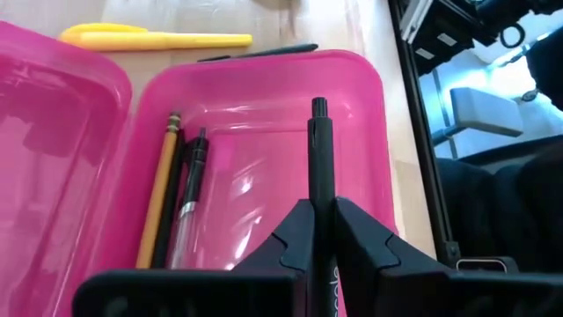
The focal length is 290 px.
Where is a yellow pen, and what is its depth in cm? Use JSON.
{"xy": [97, 36], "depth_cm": 18.2}
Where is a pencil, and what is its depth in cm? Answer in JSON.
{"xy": [169, 144], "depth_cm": 18.2}
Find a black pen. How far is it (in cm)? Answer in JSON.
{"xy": [200, 143], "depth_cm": 19.0}
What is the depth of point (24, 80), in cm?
16.1
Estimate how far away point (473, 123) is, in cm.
62.4
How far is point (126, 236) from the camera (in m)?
0.163
